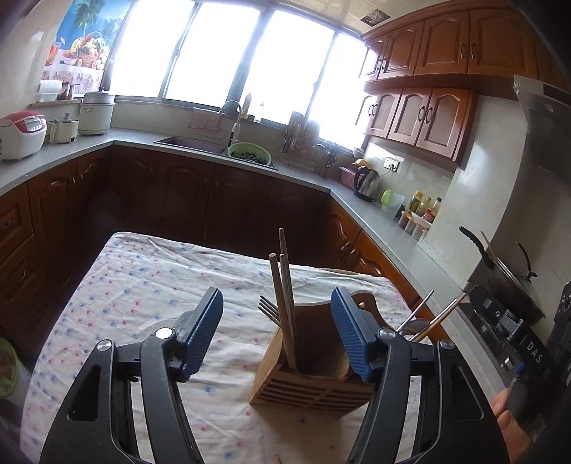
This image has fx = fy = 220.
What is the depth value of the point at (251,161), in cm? 136.1 centimetres
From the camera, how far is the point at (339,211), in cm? 120.5 centimetres
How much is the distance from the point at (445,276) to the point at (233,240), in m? 1.246 metres
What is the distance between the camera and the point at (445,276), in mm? 701 millimetres
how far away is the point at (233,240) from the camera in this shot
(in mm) 1452 millimetres
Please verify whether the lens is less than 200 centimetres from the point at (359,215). yes
